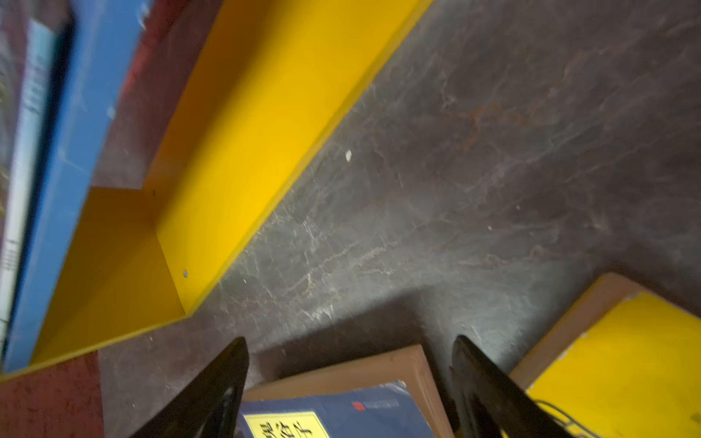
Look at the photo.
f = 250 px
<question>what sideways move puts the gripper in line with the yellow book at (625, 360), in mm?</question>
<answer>121 millimetres right, roughly.</answer>
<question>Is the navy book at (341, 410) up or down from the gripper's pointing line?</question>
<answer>Go down.</answer>
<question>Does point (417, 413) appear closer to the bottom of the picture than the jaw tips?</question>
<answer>Yes.</answer>
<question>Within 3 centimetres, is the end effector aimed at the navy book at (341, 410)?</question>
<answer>No.</answer>
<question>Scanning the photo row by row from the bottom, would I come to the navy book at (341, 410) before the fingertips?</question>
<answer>Yes.</answer>
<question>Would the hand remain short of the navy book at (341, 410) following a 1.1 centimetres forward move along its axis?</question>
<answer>Yes.</answer>
